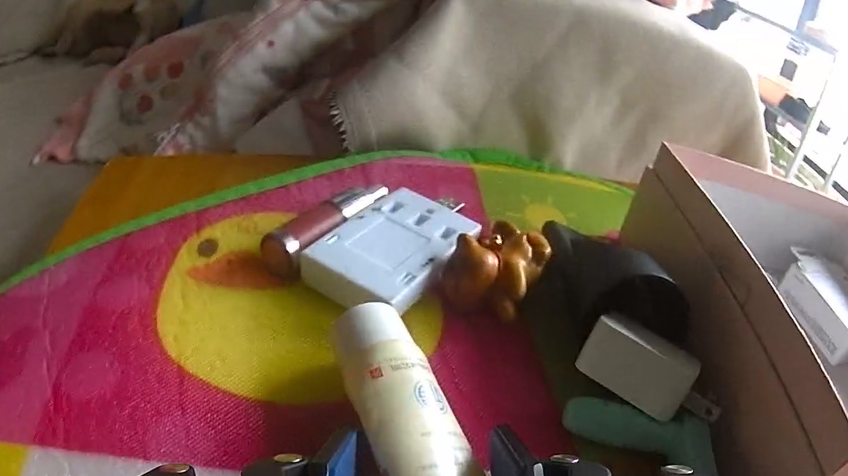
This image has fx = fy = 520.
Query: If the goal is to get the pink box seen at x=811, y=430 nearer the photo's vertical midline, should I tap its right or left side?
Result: right
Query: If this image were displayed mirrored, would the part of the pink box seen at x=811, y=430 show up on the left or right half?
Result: left
